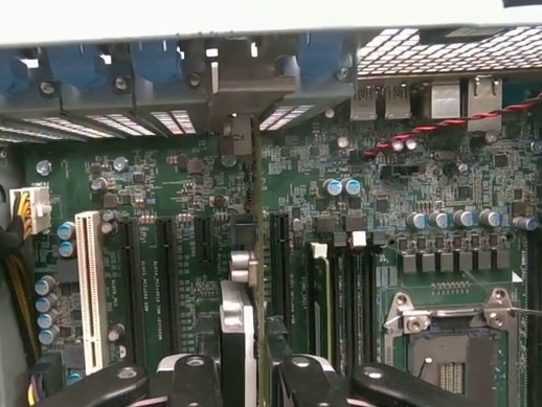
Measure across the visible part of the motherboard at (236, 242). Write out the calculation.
True size ≈ 26.5 cm
Edges: (53, 227), (527, 266)
Apparent size = √((527 - 53)² + (266 - 227)²) = 476 px
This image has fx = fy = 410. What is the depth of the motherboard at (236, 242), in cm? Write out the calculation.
Distance from the camera = focal length · true size / apparent size = 410 · 26.5 / 476 = 22.8 cm
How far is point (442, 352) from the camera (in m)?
0.229
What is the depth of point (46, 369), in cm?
21.1
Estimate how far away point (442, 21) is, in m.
0.073
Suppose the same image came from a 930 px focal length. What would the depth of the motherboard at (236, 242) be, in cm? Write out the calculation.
Distance from the camera = focal length · true size / apparent size = 930 · 26.5 / 476 = 51.8 cm
